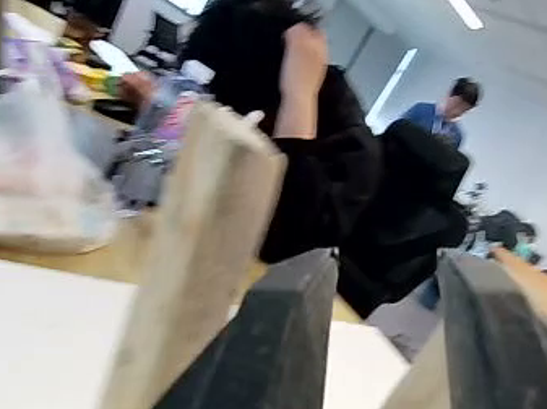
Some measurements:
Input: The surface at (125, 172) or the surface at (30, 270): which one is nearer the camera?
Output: the surface at (30, 270)
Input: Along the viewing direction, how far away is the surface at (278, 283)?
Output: approximately 80 millimeters
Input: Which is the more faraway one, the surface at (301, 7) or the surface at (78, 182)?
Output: the surface at (301, 7)
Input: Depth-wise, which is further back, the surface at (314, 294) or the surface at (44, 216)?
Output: the surface at (44, 216)
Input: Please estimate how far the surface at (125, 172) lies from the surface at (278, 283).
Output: approximately 662 millimeters
